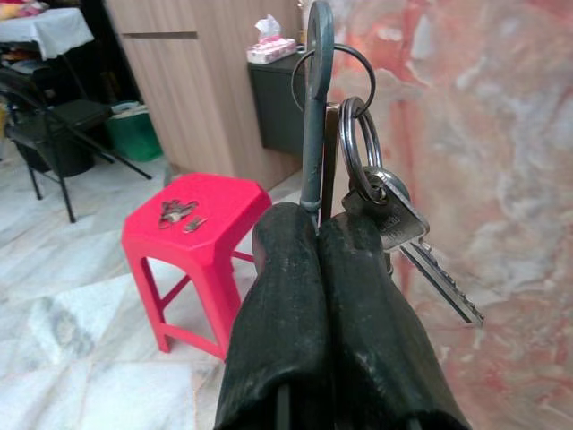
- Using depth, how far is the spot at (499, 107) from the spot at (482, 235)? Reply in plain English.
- It's about 136 mm.
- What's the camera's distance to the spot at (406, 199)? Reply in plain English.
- It's 102 mm away.
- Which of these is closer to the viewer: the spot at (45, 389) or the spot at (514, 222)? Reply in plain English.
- The spot at (514, 222) is closer.
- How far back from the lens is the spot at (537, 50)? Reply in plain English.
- Close to 277 mm.
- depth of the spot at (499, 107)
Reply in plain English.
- It's 311 mm away.
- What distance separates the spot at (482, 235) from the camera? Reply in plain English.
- About 381 mm from the camera.
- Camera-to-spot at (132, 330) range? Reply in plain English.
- Approximately 1130 mm.
